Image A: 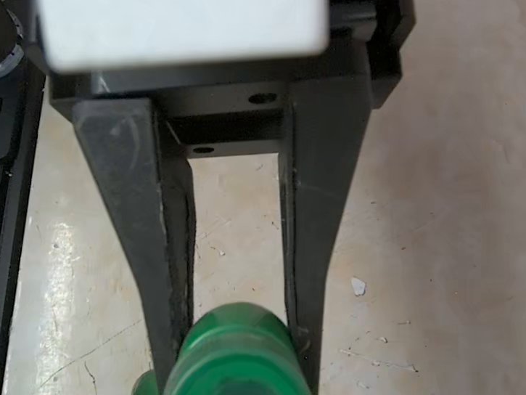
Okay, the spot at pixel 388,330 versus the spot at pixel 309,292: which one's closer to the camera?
spot at pixel 309,292

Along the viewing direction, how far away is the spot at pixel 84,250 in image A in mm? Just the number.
377

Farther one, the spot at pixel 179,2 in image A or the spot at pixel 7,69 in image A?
spot at pixel 7,69 in image A

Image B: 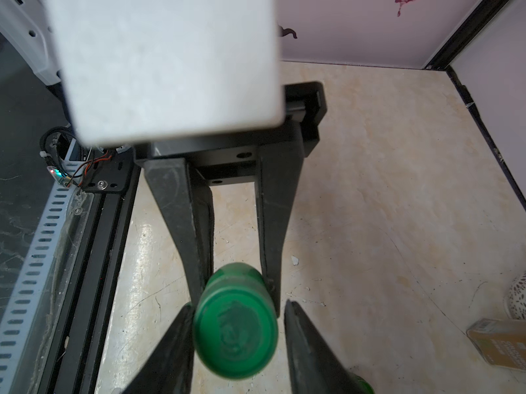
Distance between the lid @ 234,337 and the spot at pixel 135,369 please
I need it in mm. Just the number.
278

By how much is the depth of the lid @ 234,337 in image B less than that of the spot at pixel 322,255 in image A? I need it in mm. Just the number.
39

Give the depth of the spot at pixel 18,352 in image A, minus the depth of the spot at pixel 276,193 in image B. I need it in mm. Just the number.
255

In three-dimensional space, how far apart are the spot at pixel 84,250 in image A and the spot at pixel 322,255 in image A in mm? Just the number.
298

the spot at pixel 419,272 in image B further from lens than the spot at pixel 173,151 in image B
yes

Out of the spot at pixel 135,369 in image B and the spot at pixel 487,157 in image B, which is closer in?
spot at pixel 135,369 in image B

